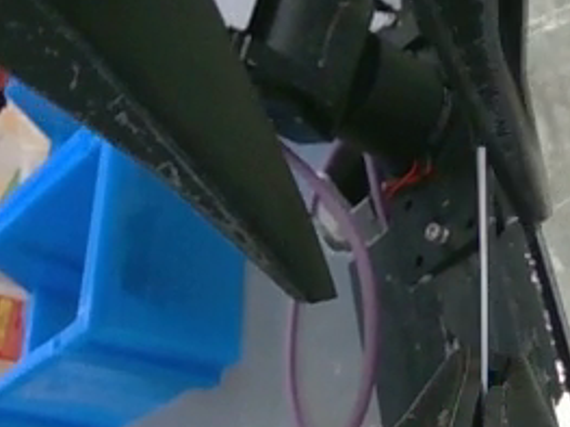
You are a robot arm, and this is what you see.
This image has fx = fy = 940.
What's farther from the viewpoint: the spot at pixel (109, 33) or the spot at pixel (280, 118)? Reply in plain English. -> Farther: the spot at pixel (280, 118)
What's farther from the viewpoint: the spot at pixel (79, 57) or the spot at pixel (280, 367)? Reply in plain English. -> Farther: the spot at pixel (280, 367)
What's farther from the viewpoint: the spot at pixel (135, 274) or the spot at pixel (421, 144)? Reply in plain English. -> Farther: the spot at pixel (135, 274)
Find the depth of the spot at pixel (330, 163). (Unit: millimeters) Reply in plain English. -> 628 millimetres or so.
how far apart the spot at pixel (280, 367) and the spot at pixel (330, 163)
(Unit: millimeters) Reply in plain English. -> Around 135 millimetres.
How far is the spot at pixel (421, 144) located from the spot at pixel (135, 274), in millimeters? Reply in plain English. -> About 204 millimetres, straight-line.
